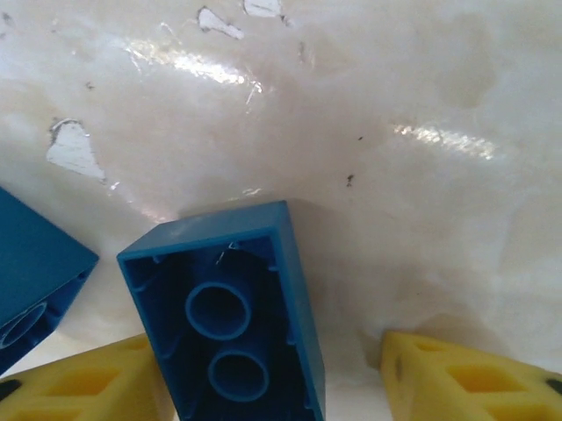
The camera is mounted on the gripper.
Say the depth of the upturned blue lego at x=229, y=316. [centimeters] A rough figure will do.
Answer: The upturned blue lego at x=229, y=316 lies at roughly 8 cm from the camera.
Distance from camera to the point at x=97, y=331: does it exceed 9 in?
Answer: no
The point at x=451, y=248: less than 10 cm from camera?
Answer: yes
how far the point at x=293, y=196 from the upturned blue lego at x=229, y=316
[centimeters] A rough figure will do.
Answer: The upturned blue lego at x=229, y=316 lies at a distance from the point at x=293, y=196 of about 3 cm.
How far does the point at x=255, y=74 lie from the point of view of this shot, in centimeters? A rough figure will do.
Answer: The point at x=255, y=74 sits 7 cm from the camera.
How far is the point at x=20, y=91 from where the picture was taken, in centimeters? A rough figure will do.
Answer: The point at x=20, y=91 appears at a camera distance of 8 cm.
